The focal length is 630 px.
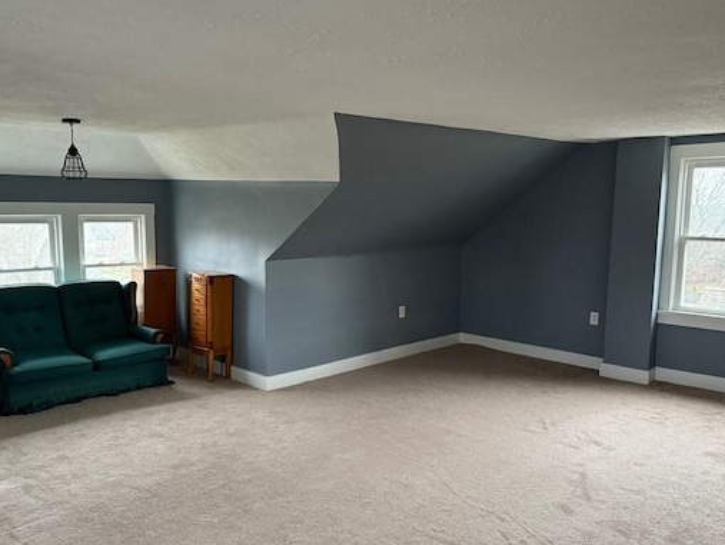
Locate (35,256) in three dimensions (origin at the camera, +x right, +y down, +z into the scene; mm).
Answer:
(-2761, -128, 5482)

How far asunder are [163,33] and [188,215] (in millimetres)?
3942

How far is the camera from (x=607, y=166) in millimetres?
5543

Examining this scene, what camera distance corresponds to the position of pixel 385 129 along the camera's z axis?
4.07m

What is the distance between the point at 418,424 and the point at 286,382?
53.6 inches

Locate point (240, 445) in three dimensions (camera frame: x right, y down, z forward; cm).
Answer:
(-76, 109, 398)

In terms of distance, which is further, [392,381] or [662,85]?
[392,381]

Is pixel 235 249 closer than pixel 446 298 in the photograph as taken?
Yes

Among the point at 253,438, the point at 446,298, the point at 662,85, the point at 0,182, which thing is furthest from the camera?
the point at 446,298

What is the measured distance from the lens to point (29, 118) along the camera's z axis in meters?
4.15

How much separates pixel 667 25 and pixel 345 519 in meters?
2.47

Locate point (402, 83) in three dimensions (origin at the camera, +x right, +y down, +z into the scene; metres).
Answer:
(0.18, -0.83, 2.83)

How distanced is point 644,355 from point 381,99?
135 inches

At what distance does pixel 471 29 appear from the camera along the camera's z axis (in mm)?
1980

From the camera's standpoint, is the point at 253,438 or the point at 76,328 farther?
the point at 76,328

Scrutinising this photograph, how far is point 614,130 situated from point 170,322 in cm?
407

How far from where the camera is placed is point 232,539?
287 cm

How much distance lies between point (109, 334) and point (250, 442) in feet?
6.69

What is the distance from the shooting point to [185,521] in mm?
3048

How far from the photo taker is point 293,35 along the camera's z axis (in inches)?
81.8

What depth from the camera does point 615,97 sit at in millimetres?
3155

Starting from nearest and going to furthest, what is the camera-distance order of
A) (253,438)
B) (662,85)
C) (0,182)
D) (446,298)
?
(662,85), (253,438), (0,182), (446,298)

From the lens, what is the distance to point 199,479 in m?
3.49
